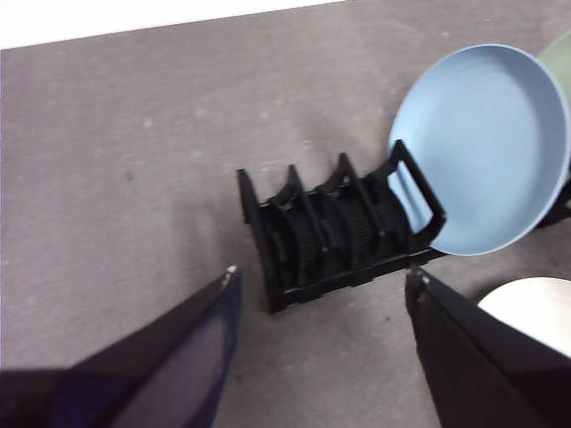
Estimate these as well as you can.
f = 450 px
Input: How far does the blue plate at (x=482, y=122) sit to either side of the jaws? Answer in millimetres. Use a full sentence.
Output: The arm's lateral step to align the jaws with the blue plate at (x=482, y=122) is 156 mm right.
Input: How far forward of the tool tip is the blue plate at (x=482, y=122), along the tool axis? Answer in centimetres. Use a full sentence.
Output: The axial distance from the jaws to the blue plate at (x=482, y=122) is 34 cm.
